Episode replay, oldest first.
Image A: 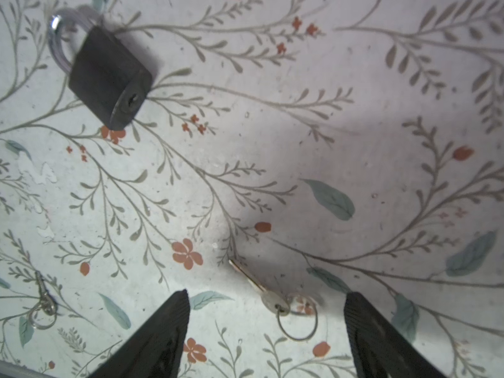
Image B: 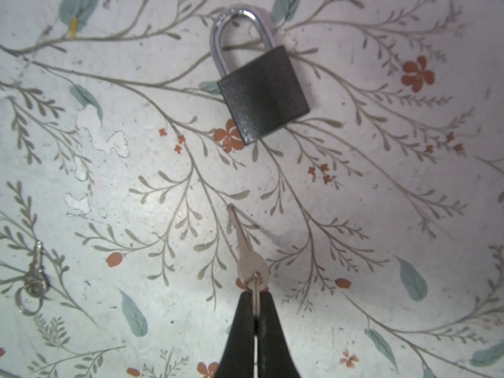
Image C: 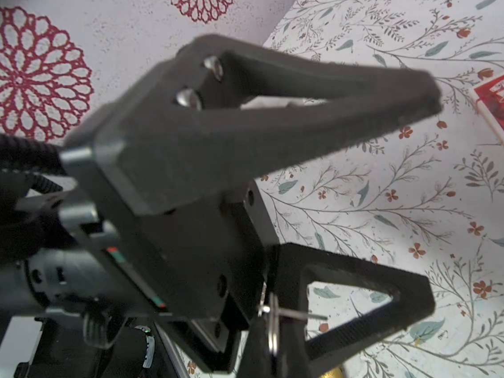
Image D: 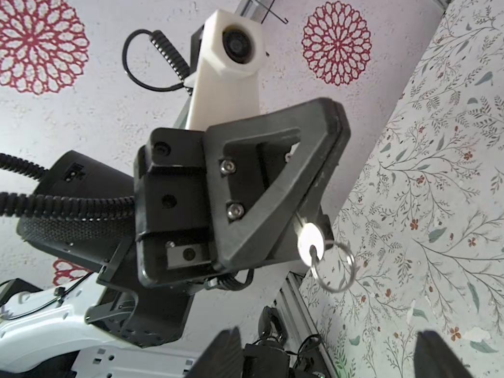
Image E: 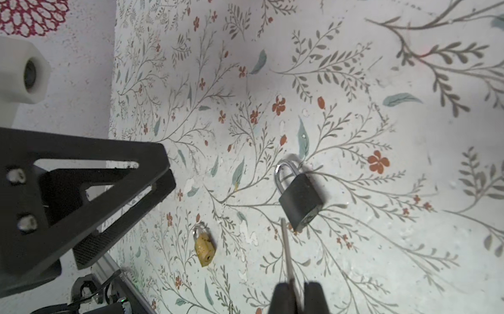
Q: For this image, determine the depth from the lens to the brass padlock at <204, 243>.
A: Around 333 millimeters.
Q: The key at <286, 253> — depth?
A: Around 229 millimeters.
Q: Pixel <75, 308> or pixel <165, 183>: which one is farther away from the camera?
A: Pixel <75, 308>.
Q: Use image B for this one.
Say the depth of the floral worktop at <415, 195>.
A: Around 101 millimeters.
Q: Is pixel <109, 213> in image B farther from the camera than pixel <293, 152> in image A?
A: Yes.
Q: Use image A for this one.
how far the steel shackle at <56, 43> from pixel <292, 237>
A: Around 150 millimeters.
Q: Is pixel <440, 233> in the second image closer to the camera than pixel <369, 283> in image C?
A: Yes.
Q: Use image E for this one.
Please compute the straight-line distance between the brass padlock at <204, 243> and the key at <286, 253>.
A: Around 130 millimeters.
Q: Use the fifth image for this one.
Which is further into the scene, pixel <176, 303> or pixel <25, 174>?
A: Pixel <176, 303>.
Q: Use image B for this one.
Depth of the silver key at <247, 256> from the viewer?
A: Around 112 millimeters.
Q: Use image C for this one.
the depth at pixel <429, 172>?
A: Around 310 millimeters.
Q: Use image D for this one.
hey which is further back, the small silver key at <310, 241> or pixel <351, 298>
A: Pixel <351, 298>.
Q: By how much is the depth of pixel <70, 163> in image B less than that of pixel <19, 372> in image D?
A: 334 millimeters.
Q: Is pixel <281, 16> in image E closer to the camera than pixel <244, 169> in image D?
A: No.
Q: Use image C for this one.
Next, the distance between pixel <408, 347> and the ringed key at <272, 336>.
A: Around 241 millimeters.
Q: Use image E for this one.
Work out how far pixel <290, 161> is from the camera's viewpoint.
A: Around 239 millimeters.
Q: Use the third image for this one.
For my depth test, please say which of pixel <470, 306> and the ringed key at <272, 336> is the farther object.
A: Pixel <470, 306>.
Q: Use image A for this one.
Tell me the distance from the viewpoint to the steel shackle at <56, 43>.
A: Around 114 millimeters.
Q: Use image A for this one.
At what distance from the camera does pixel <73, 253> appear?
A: Around 148 millimeters.
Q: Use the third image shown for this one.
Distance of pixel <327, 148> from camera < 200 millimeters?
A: Yes.
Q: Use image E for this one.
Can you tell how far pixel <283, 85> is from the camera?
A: Around 246 millimeters.
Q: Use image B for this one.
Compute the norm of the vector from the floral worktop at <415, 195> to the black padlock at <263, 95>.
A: Around 86 millimeters.
